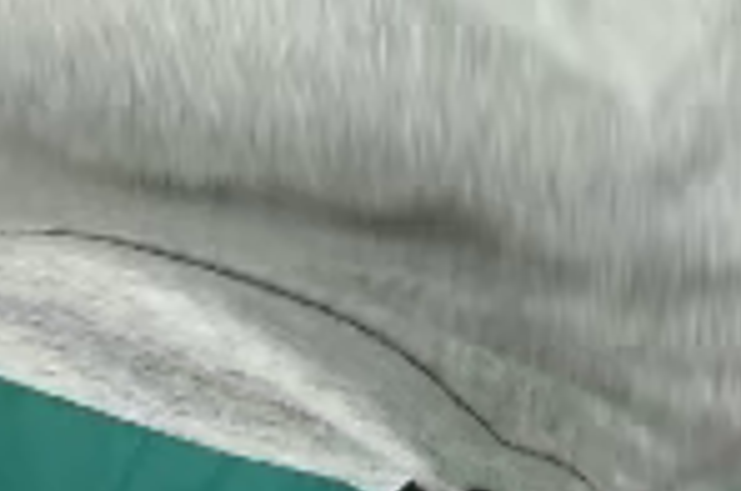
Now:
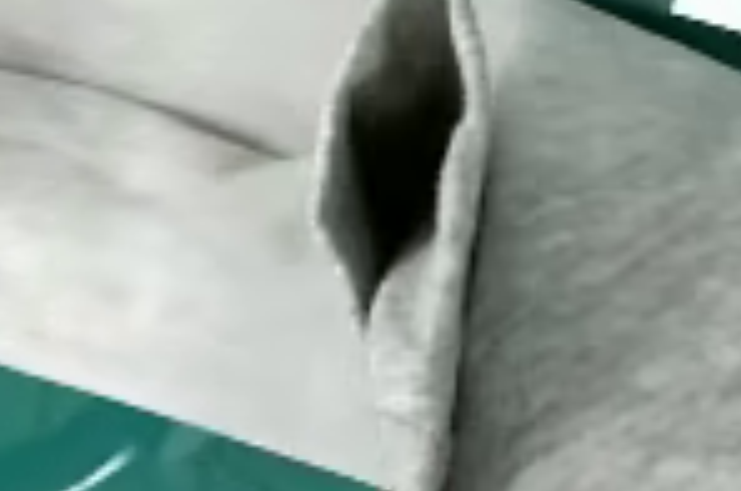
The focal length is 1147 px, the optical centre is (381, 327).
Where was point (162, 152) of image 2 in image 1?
out of view
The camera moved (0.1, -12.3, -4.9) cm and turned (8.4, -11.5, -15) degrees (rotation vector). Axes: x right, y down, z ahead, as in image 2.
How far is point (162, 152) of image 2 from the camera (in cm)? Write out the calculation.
In image 1: out of view, so can't triangulate
Depth by eye ≈ 28.5 cm
